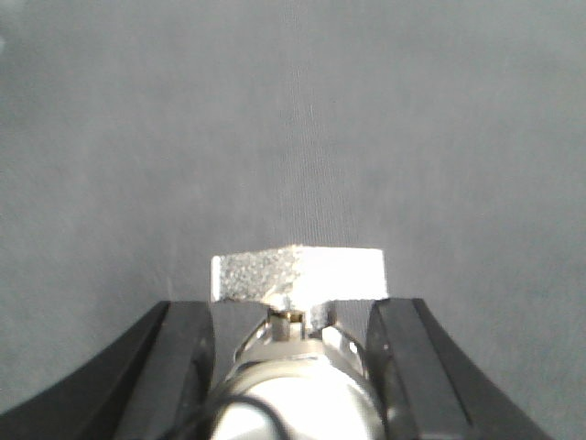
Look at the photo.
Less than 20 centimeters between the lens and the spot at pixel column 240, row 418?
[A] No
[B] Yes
B

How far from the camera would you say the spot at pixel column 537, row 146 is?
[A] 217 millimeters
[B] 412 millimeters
B

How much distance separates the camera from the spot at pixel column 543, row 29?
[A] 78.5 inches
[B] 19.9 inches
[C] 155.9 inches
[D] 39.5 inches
B

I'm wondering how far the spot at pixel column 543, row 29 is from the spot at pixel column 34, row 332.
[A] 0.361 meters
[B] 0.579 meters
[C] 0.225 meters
B

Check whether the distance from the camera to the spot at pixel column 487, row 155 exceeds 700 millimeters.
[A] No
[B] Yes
A

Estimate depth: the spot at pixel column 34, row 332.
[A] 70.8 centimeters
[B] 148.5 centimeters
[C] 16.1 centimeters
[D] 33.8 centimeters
D

